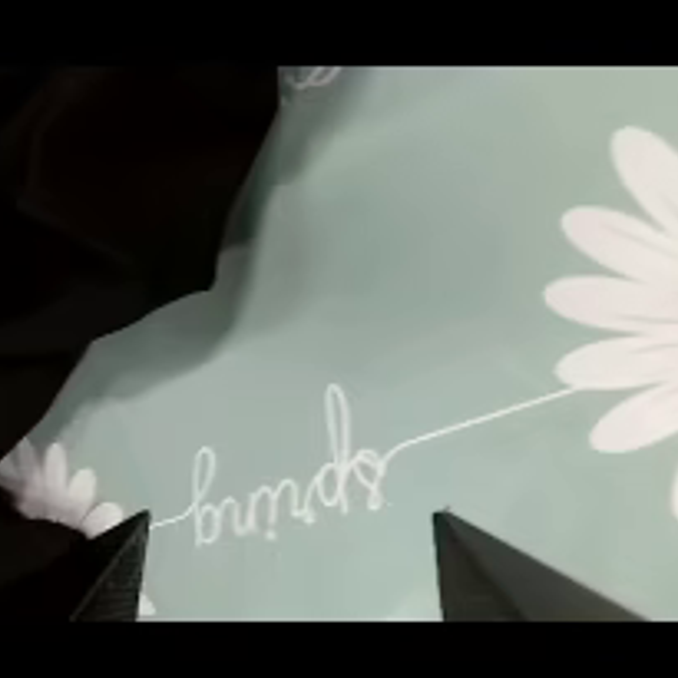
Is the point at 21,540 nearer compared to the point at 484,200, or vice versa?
the point at 484,200

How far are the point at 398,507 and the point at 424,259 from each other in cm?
8.4

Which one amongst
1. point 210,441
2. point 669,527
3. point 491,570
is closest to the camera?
point 491,570

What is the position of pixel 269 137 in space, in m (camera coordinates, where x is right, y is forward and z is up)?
(-0.024, 0.260, 0.068)

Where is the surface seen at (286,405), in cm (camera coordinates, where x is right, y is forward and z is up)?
(-2.0, 27.8, -2.4)

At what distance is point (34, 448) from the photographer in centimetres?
35.0

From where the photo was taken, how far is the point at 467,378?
9.42 inches

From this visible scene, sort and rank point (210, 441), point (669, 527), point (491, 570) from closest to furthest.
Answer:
point (491, 570), point (669, 527), point (210, 441)

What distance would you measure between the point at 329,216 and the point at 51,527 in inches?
8.34

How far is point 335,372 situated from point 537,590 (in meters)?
0.131

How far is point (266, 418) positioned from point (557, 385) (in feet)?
0.358

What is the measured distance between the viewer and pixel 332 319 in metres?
0.261

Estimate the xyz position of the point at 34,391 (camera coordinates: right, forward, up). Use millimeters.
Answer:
(-135, 327, -23)

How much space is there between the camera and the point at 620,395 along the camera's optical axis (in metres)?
0.218

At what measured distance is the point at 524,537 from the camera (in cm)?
23.4

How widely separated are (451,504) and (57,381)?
18.5 centimetres

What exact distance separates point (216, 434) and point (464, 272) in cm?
12.2

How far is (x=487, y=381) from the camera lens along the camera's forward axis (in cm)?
23.6

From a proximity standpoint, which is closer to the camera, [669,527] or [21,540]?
[669,527]

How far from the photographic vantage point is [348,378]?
26.2cm

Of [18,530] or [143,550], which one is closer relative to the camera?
[143,550]

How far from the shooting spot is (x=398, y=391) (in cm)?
25.2

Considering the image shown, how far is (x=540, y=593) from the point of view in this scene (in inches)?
5.64
